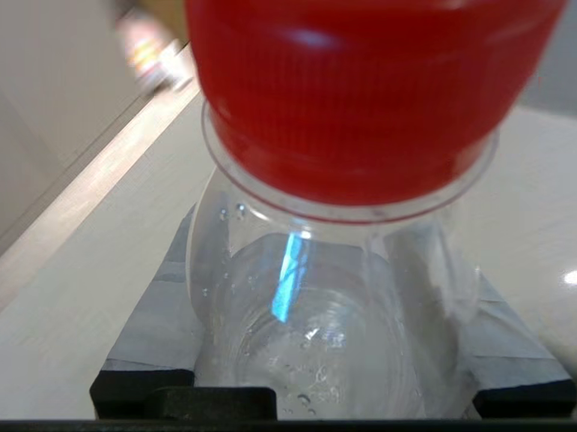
Could you estimate how far pixel [42, 117] is from the camera? Roughly is fine.
approximately 125 centimeters
Could you estimate how far pixel [130, 64] is from the camera? Roughly is fine.
approximately 148 centimeters
Could you estimate how far pixel [150, 248] is from the camera? Roughly is fine.
approximately 35 centimeters
Could you estimate how far pixel [562, 161] is from the camera? Roughly is fine.
approximately 39 centimeters
Could you estimate how far pixel [189, 130] is from the camera? Roughly is fine.
approximately 43 centimeters
Could you estimate how far pixel [127, 57] is from the camera? Roughly is fine.
approximately 146 centimeters
Estimate the distance from the camera to pixel [29, 254]. Roughly is fine.
approximately 131 centimeters
